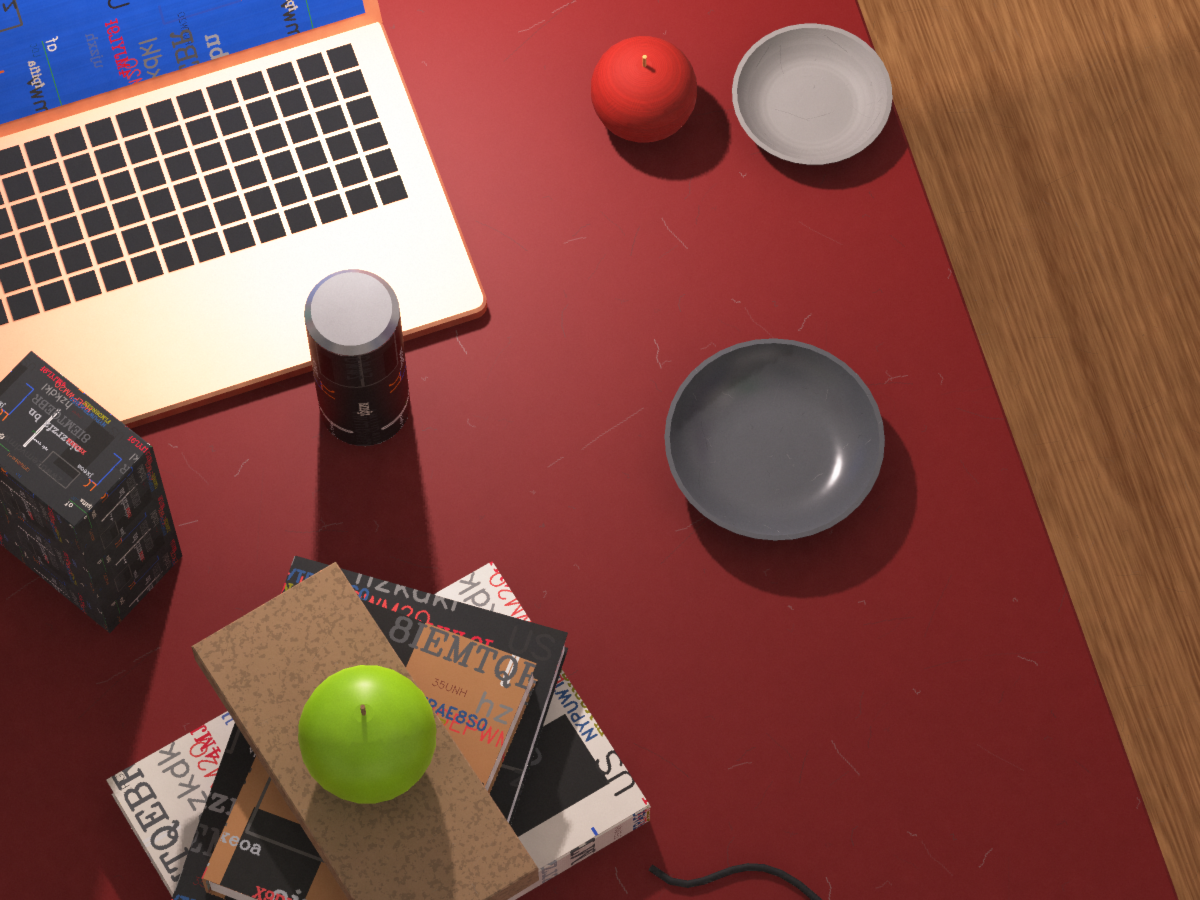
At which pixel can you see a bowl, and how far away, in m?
[774, 439], 2.189 m

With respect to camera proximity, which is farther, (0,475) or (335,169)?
(335,169)

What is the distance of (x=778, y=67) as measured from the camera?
2.29 m

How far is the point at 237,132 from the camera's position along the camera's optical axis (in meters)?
2.26

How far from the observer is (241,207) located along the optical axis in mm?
2239

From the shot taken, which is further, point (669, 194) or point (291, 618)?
point (669, 194)

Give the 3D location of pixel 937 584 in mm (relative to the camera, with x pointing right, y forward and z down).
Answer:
(193, 2158, 77)

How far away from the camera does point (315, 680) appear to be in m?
2.02

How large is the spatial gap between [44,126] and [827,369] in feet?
1.62

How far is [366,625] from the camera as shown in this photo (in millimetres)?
2038

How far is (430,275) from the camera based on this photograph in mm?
2222

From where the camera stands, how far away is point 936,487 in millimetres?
2182

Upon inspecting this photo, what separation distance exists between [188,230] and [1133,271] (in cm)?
112.6

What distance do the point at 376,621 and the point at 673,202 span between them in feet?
1.15

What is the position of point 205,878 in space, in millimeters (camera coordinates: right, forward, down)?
(-210, 2006, 228)

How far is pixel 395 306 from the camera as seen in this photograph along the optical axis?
2.08 metres

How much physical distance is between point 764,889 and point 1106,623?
974 mm

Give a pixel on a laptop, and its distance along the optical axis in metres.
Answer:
(207, 192), 2.244 metres

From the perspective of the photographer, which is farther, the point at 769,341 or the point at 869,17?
the point at 869,17
